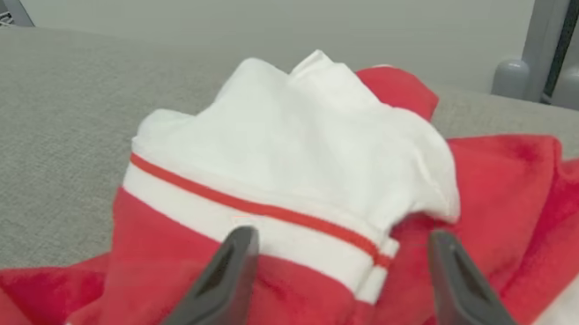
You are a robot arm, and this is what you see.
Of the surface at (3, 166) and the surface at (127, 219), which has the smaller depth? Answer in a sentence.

Between the surface at (3, 166) and the surface at (127, 219), the one closer to the camera is the surface at (127, 219).

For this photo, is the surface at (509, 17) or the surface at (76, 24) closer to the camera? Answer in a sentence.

Measured from the camera, the closer of the surface at (509, 17) and the surface at (76, 24) is the surface at (509, 17).

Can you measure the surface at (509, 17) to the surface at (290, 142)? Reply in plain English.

Straight-line distance, the surface at (509, 17) to the surface at (290, 142): 16.7 inches.

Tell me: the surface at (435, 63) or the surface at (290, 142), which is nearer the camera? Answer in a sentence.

Of the surface at (435, 63) and the surface at (290, 142), the lower depth value goes to the surface at (290, 142).

